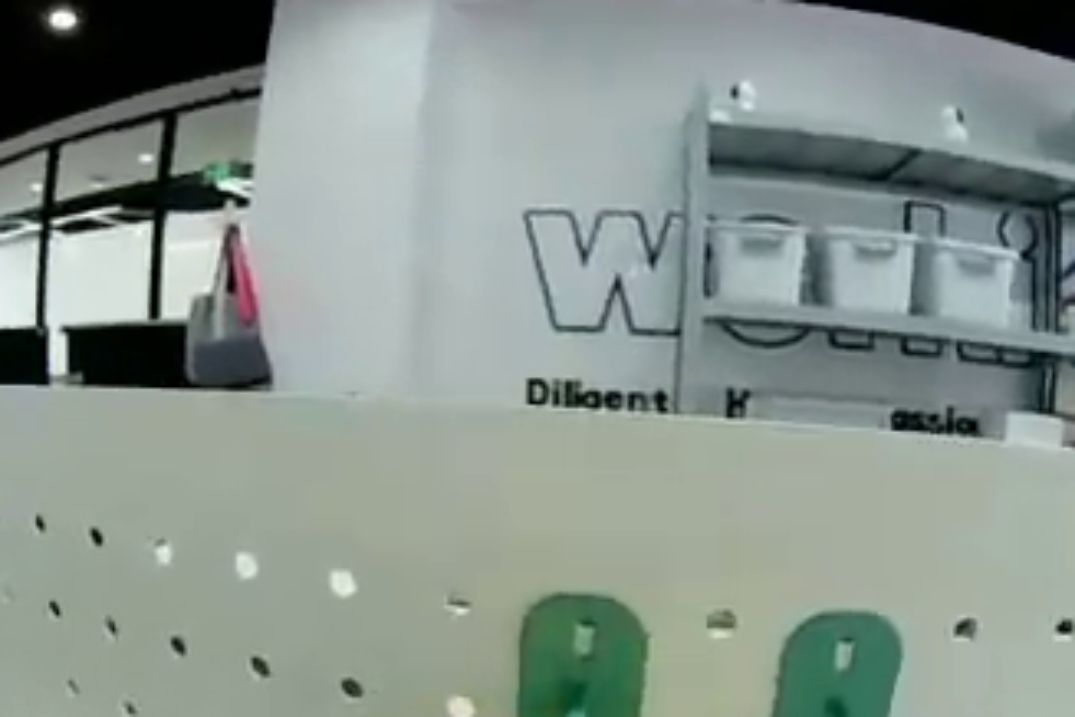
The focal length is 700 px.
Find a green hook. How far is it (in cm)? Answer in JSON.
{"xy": [576, 702], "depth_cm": 13.4}
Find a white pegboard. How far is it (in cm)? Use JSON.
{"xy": [103, 629], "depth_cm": 15.5}
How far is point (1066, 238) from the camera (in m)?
2.206
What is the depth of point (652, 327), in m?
2.504
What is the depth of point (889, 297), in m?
1.870
